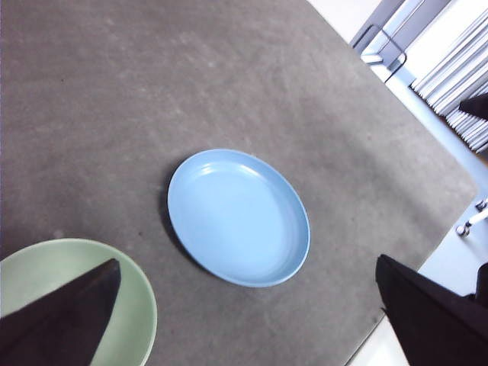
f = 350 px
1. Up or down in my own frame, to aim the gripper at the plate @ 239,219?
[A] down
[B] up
A
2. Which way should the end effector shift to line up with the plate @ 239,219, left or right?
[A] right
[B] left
B
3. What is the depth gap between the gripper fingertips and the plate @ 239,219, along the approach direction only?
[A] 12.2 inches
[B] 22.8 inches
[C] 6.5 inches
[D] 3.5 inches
A
